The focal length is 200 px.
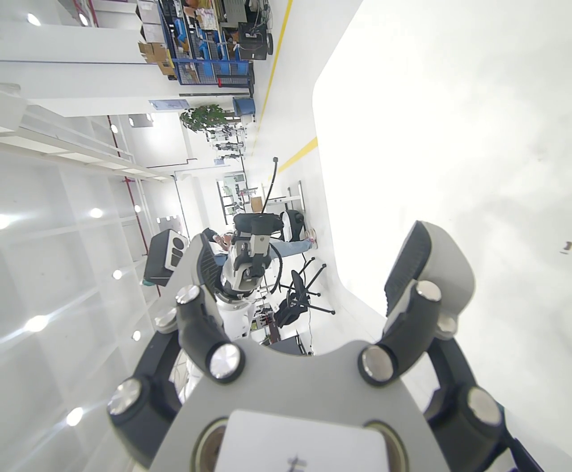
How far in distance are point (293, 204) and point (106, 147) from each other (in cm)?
567.2

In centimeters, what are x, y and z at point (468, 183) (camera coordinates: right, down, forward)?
(19.0, -4.3, 22.9)

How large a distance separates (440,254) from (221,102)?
20.381 feet

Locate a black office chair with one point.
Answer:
(300, 290)

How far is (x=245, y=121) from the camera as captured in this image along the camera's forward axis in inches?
216.49

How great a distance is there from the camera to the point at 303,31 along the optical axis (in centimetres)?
203.7

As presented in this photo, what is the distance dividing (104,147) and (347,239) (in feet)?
24.475

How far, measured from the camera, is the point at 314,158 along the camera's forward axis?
2340 millimetres

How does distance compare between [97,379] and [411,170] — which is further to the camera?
[97,379]

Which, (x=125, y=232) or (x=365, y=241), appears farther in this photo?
(x=125, y=232)

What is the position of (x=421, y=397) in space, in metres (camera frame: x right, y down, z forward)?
(0.826, 1.230, 1.392)

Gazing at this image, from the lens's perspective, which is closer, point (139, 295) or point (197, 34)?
point (197, 34)

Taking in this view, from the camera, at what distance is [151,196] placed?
21.055 feet

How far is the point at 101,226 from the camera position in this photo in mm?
4678

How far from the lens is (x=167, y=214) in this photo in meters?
6.539

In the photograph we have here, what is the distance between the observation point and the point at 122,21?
4.483 meters

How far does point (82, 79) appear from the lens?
4.008 m

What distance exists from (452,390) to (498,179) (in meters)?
0.226
